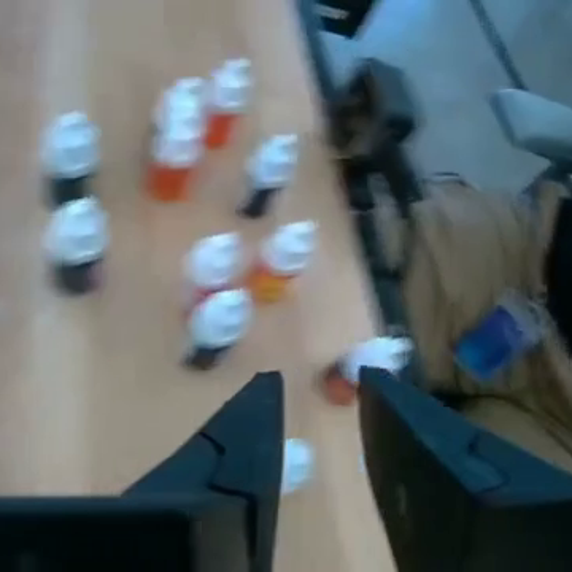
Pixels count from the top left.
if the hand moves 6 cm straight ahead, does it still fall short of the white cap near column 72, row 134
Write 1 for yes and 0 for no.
1
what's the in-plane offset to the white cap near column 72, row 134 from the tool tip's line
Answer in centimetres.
8.5 cm to the left / 4.5 cm up.
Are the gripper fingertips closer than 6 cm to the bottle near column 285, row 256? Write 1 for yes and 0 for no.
0
